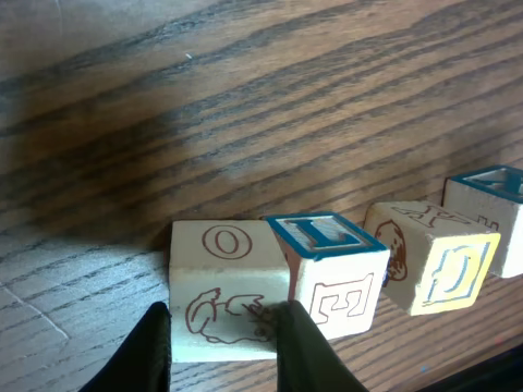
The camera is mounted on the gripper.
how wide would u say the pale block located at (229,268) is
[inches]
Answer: The pale block located at (229,268): about 1 in.
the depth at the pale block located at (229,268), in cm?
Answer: 9 cm from the camera.
